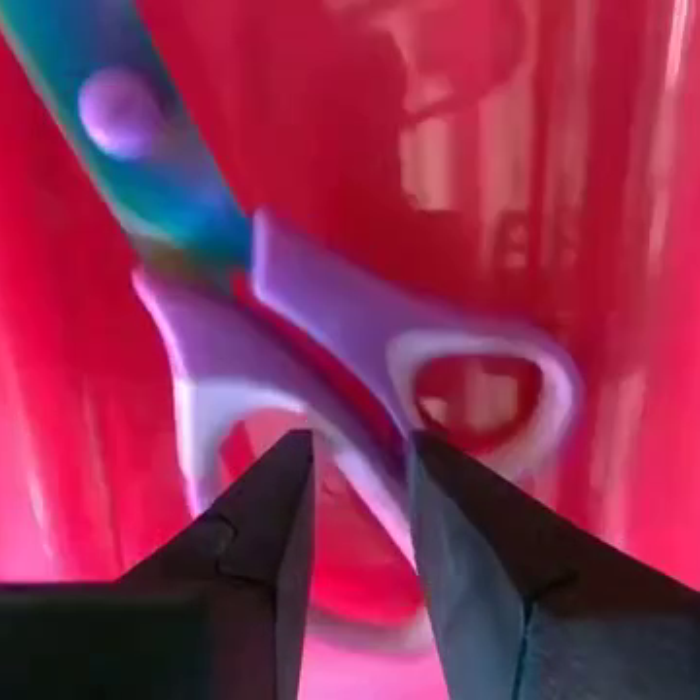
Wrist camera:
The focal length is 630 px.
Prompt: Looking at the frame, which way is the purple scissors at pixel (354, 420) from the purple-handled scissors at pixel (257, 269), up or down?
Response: down

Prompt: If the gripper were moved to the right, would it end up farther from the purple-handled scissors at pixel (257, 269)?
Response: yes

